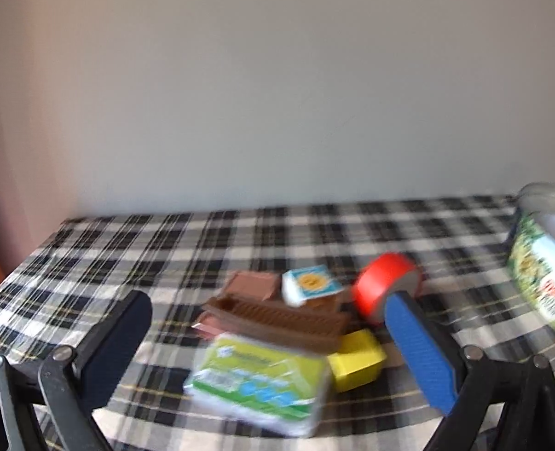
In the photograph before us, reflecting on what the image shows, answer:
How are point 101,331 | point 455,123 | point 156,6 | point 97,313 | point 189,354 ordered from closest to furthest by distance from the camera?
point 101,331, point 189,354, point 97,313, point 156,6, point 455,123

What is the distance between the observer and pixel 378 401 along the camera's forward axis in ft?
0.472

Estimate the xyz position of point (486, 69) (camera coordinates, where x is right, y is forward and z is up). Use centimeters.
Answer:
(32.2, 28.8, 23.1)

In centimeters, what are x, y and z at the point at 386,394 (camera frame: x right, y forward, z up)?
(7.0, 14.7, -10.9)

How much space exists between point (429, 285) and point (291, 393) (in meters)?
0.168

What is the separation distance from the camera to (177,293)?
0.814ft

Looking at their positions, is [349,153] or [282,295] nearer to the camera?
[282,295]

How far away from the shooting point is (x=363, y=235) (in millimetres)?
317

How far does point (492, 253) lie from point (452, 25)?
313 mm

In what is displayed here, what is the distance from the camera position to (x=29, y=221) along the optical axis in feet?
1.392

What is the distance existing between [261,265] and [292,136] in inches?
6.96

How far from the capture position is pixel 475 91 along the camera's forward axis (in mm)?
309

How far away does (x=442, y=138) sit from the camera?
34.9cm

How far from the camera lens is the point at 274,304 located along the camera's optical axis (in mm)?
184

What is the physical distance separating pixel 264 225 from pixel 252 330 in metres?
0.194

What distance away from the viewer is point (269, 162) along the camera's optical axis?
0.374 m

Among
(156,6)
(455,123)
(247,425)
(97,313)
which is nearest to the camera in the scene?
(247,425)

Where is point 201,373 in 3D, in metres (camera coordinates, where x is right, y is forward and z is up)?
(-0.044, 0.146, -0.089)

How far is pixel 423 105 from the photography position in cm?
32.8

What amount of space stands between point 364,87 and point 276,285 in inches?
10.68

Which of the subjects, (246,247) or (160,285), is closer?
(160,285)

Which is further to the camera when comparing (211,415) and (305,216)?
(305,216)

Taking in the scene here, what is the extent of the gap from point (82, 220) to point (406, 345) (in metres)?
0.490
